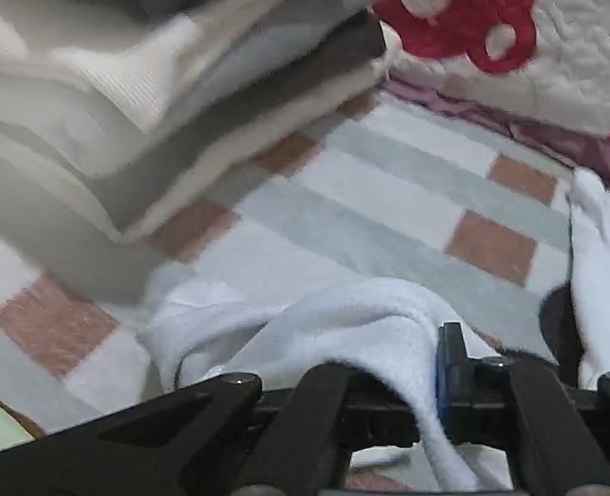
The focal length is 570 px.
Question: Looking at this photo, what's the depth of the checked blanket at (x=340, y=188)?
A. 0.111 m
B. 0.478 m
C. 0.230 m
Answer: B

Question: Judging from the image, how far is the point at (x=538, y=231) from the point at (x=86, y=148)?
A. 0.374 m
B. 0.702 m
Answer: A

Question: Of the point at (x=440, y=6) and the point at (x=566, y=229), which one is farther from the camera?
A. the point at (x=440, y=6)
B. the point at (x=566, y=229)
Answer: A

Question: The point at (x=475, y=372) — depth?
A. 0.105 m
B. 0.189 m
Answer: A

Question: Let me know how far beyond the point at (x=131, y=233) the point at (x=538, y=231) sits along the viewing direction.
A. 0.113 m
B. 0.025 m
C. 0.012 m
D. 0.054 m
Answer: A

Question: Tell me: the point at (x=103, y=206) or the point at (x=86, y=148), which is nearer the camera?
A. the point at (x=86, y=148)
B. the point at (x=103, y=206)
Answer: A

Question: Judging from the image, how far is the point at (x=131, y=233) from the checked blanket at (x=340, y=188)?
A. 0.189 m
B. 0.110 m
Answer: A

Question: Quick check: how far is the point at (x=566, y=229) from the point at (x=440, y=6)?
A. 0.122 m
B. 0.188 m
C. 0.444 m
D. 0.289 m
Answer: D

